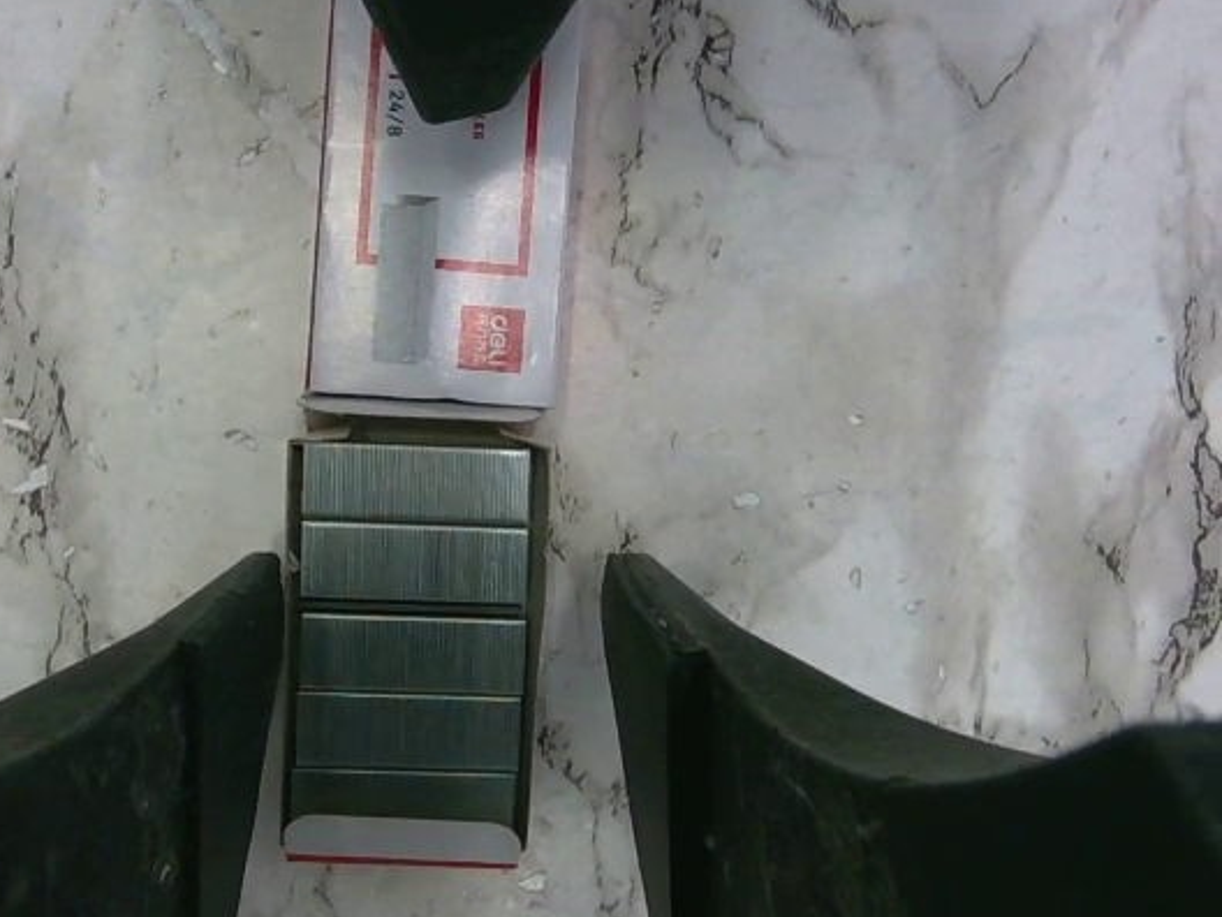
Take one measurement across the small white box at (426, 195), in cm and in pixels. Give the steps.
Real span ≈ 3.9 cm
Opposite edges: (322, 188), (568, 206)
Span in pixels = √((568 - 322)² + (206 - 188)²) = 247 px
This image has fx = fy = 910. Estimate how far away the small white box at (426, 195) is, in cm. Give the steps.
Depth = focal length · real span / span in pixels = 910 · 3.9 / 247 = 14.4 cm
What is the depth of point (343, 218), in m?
0.141
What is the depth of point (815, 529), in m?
0.157
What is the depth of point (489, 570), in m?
0.146
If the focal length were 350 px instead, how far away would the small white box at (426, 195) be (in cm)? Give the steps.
Depth = focal length · real span / span in pixels = 350 · 3.9 / 247 = 5.5 cm
